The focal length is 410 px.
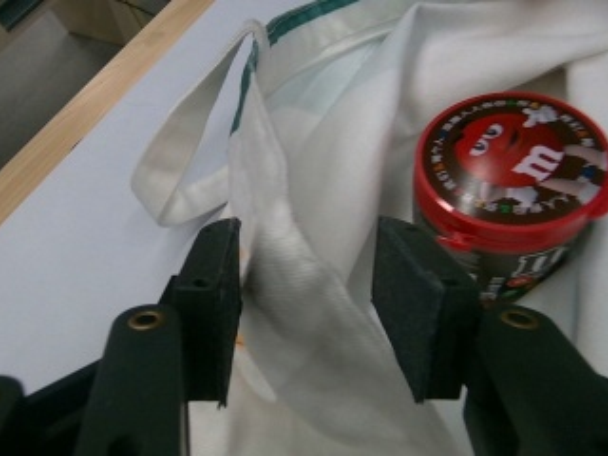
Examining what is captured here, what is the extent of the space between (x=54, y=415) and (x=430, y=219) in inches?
5.44

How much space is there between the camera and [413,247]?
0.089 meters

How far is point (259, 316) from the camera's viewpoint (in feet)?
0.313

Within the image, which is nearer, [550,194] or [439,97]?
[550,194]

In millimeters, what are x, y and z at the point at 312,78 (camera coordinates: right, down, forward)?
(5, -88, 244)

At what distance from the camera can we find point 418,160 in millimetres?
164

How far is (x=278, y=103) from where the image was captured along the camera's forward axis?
239 millimetres

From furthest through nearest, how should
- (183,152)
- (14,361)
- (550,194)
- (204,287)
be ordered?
(14,361), (183,152), (550,194), (204,287)

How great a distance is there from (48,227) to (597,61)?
350mm

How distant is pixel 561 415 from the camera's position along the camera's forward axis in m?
0.052

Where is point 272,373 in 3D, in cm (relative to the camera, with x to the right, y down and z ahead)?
(-0.8, 3.5, 10.0)

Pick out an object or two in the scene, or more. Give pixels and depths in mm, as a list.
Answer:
- bag [291,285]: 88 mm
- tub [519,179]: 148 mm

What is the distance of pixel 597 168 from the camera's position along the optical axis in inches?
5.79

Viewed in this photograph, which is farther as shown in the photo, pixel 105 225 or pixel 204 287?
pixel 105 225

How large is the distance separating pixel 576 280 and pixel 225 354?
150 millimetres

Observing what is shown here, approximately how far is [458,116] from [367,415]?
123 mm

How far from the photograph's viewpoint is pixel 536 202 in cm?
14.4

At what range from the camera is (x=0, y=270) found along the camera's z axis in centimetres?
28.2
